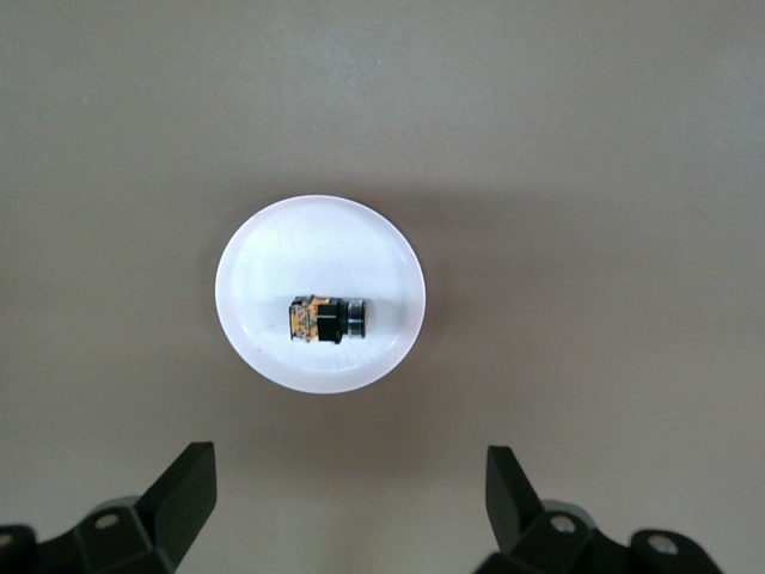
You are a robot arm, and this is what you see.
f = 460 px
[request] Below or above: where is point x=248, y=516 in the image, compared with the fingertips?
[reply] Below.
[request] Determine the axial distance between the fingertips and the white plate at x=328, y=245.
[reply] 25.7 cm.
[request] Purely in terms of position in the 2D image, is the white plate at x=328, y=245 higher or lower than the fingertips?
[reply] Higher.
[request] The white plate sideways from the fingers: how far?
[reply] Left 3.8 cm.
